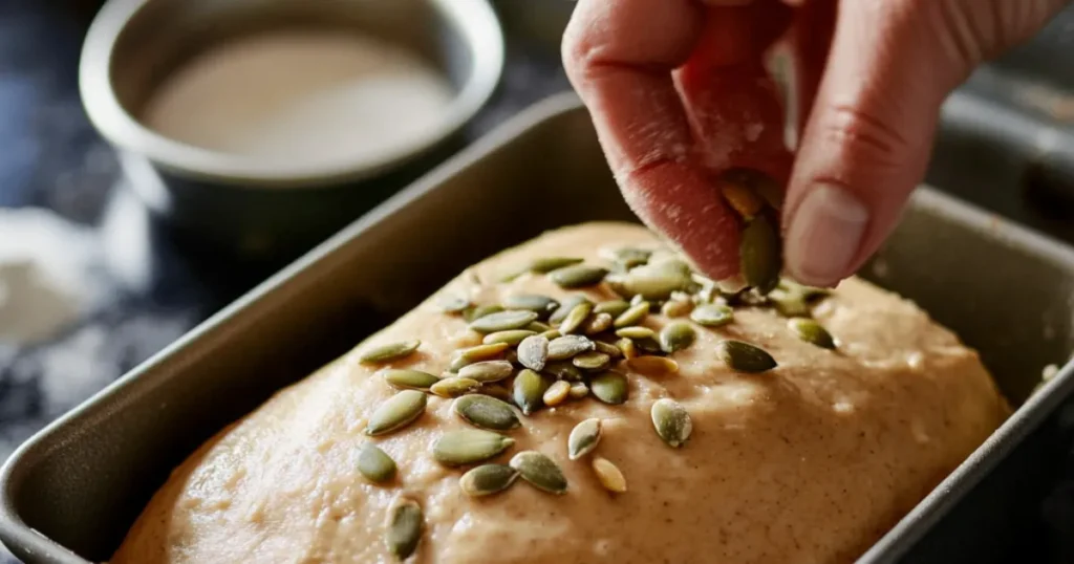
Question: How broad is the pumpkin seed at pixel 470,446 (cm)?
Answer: 0.6 centimetres.

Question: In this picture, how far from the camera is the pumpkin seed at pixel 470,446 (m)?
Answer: 0.295 metres.

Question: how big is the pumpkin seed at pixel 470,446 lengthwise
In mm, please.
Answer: 15 millimetres.

